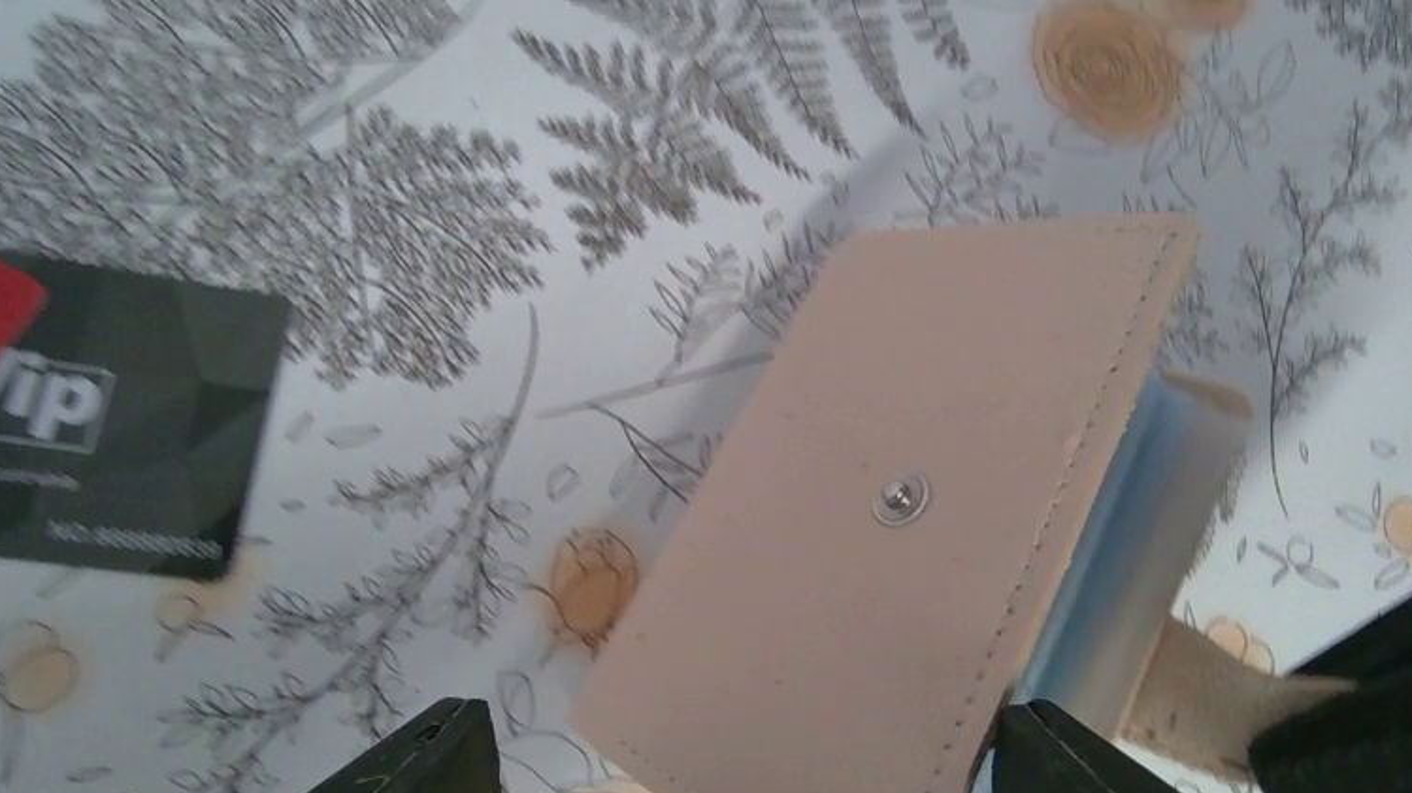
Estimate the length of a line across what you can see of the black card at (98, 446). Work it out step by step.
True size ≈ 5.3 cm
Endpoints: (78, 564), (128, 273)
Apparent size = √((128 − 78)² + (564 − 273)²) = 295 px
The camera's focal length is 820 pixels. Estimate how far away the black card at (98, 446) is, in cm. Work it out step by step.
Distance from the camera = focal length × true size / apparent size = 820 × 5.3 / 295 = 14.7 cm
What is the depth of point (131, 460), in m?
0.143
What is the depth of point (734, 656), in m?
0.118
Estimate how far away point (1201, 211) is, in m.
0.194
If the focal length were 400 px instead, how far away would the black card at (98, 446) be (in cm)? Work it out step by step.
Distance from the camera = focal length × true size / apparent size = 400 × 5.3 / 295 = 7.2 cm
